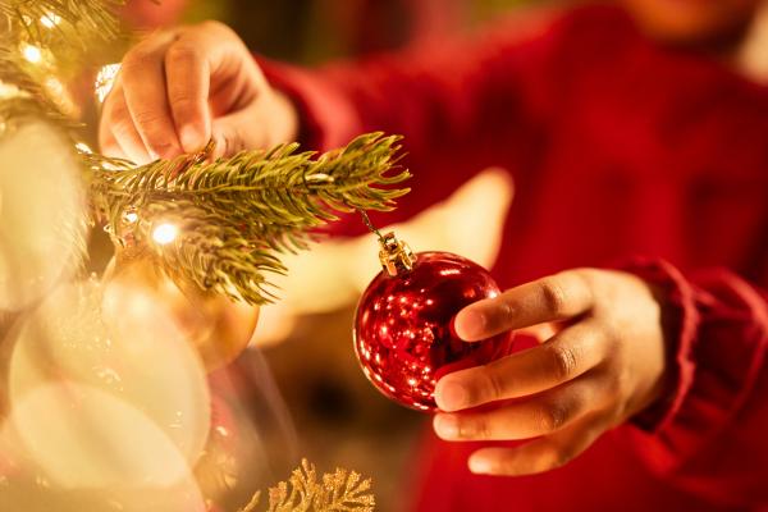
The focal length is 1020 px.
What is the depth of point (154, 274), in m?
0.361
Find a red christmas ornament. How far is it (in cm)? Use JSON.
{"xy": [420, 323], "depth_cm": 36.4}
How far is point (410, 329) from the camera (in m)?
0.363
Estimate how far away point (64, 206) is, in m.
0.361
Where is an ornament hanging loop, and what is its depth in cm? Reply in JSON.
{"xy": [391, 250], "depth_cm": 37.6}
